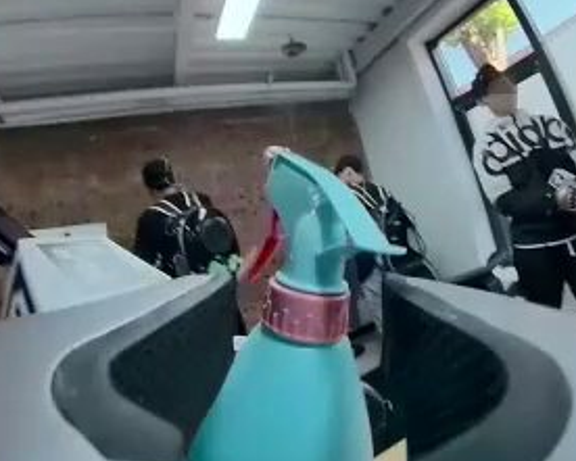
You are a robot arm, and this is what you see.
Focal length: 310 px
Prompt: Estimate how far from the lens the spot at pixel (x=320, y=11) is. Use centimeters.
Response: 211.4cm

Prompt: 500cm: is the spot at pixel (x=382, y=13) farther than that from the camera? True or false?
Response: False

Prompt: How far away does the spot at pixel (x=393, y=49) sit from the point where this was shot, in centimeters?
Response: 251.2cm

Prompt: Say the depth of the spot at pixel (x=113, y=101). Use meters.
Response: 2.160m

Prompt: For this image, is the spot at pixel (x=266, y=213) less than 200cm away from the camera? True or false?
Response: False

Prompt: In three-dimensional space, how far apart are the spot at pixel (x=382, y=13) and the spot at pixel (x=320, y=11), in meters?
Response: 0.650m

